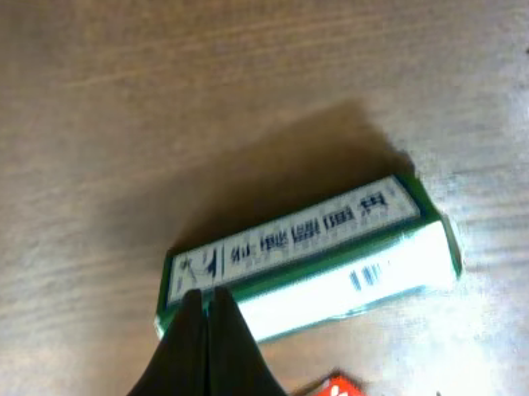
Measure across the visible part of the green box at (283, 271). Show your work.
Physical span ≈ 9.2 cm
Edges: (158, 309), (448, 222)
Span in the image = √((448 − 158)² + (309 − 222)²) = 303 px
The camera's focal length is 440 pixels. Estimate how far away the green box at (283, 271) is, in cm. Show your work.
Distance from the camera = focal length × physical span ÷ span in the image = 440 × 9.2 ÷ 303 = 13.4 cm
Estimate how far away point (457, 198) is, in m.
0.155
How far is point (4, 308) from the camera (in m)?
0.181
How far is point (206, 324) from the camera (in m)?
0.076
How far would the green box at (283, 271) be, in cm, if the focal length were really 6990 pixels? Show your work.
Distance from the camera = focal length × physical span ÷ span in the image = 6990 × 9.2 ÷ 303 = 212.2 cm
